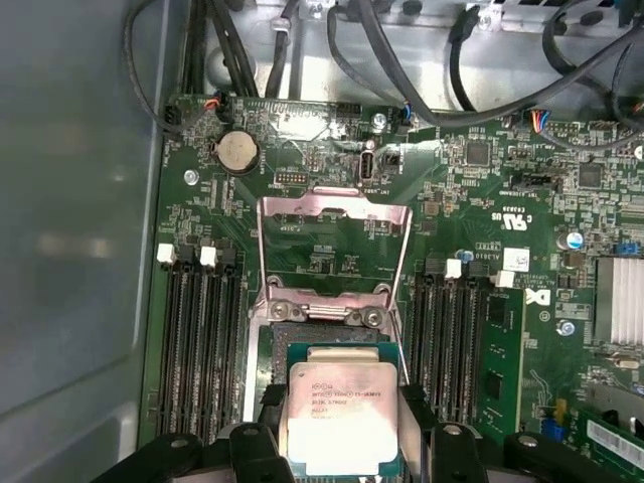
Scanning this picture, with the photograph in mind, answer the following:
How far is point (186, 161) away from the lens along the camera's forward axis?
20.6cm

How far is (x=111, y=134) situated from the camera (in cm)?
16.0

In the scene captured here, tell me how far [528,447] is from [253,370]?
0.428 feet

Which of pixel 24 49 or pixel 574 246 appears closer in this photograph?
pixel 24 49

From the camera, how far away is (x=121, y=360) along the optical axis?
0.601 feet

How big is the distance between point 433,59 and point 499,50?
0.038 meters

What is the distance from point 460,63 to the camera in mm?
219

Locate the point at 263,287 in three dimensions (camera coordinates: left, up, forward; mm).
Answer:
(26, -19, 185)

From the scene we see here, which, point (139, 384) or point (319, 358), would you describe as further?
point (139, 384)

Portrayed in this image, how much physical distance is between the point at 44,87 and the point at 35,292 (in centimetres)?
6.3

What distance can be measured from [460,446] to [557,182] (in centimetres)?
15.5

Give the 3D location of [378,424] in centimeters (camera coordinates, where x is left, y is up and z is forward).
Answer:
(-2.3, -7.0, 15.5)

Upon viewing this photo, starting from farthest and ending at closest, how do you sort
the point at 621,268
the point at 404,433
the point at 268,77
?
the point at 268,77 > the point at 621,268 > the point at 404,433

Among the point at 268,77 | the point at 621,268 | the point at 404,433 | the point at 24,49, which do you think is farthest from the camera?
the point at 268,77

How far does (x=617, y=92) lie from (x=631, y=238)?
74 millimetres

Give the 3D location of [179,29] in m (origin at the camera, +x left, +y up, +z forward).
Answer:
(0.076, 0.117, 0.215)

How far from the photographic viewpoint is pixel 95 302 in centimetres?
15.9

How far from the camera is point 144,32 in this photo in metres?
0.181

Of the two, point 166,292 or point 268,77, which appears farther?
point 268,77

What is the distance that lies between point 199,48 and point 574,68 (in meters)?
0.195

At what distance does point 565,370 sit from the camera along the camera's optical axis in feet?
0.649

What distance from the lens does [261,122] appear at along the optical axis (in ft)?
0.677

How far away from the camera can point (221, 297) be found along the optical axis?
0.200 m
